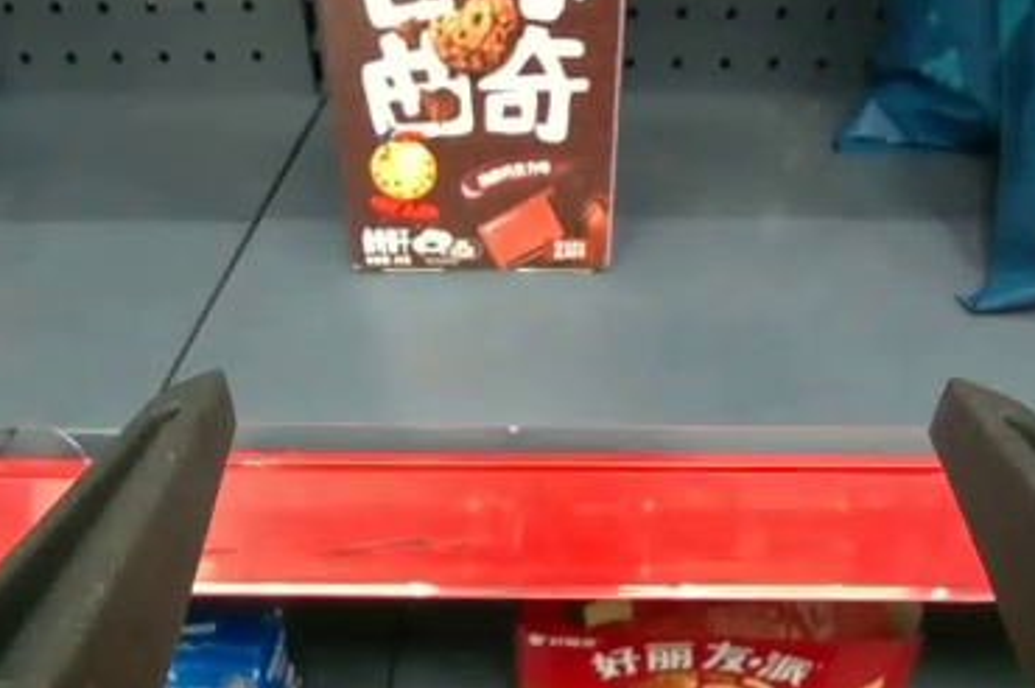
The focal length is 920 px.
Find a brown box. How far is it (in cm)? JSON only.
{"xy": [468, 15], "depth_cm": 29.0}
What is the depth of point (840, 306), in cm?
31.2
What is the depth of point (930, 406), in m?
0.27
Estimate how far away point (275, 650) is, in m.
0.59
